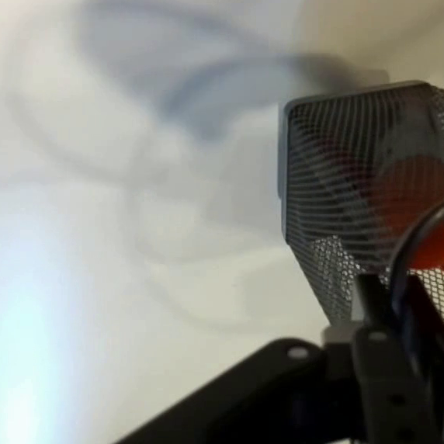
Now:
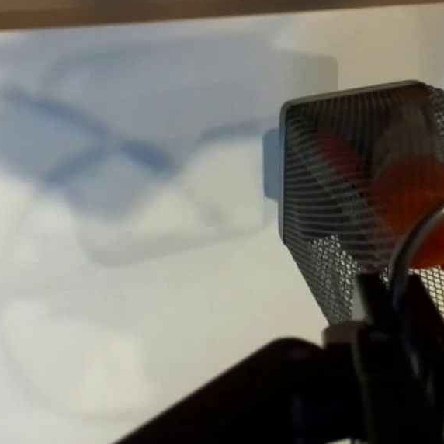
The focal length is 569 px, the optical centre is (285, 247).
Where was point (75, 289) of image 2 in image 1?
[144, 149]
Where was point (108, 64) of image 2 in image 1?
out of view
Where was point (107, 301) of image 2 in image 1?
[181, 162]
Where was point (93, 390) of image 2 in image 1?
[184, 262]
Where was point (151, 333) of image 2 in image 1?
[236, 197]
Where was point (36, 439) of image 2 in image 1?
[136, 313]
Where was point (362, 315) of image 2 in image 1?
on the gripper
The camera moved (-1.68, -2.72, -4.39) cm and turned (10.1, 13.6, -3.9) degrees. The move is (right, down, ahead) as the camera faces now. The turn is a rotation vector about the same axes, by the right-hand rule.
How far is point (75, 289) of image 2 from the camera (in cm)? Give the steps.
In image 1: (144, 149)
Lens distortion: small
Without the rotation = (144, 149) rotated by (-10.1, -13.6, 3.9) degrees = (-3, 232)
Parallax in x = -3 - 75 = -78 px
Pixels from centre = -3 - 285 = -288 px
Depth = (focal length × move right - pixels from centre × move ahead) / parallax = (569 × (-1.68) - (-288) × (-4.39)) / (-78) = (-955.92 - 1264.32) / (-78) = -2220.24 / (-78) = 28.5 cm
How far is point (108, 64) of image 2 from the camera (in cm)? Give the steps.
In image 1: out of view, so can't triangulate
Depth ≈ 23.5 cm
